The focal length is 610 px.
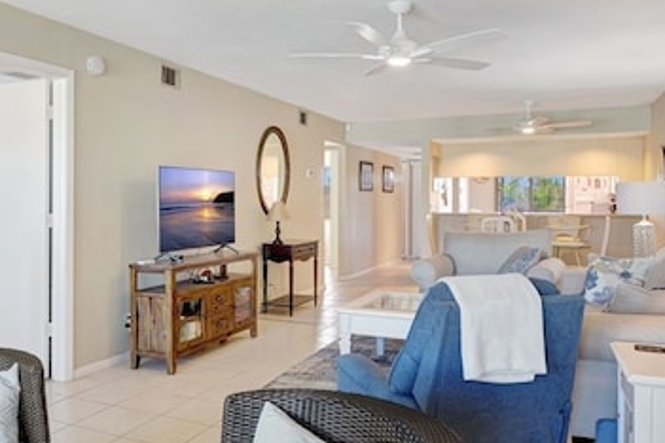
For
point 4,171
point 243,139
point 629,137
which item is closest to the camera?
point 4,171

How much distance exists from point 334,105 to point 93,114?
3.78m

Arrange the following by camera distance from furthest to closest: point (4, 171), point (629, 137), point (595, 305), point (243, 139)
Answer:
point (629, 137)
point (243, 139)
point (4, 171)
point (595, 305)

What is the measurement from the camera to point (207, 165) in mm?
5634

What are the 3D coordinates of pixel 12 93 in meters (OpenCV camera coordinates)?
(-2.26, -0.90, 4.06)

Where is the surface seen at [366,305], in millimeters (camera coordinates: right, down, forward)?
(217, 569, 4238)

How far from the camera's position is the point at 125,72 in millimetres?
4524

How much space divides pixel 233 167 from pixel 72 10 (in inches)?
106

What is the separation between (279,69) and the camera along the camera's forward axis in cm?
542

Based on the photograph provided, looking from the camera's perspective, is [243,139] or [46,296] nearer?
[46,296]

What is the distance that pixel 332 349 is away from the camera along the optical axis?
509 centimetres

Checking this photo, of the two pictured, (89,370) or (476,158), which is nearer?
(89,370)

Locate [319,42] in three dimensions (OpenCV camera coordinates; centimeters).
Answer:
(-11, -134, 455)

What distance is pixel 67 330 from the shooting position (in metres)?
4.04

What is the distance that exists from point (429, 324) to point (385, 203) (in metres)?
9.58

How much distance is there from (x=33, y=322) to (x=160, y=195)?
1280mm

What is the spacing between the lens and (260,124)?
6.64m

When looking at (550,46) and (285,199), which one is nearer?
(550,46)

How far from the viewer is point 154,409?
3593 millimetres

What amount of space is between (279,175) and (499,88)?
2.57 meters

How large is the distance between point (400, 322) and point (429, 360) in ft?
5.40

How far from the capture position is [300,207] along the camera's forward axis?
777cm

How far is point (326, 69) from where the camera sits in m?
5.44
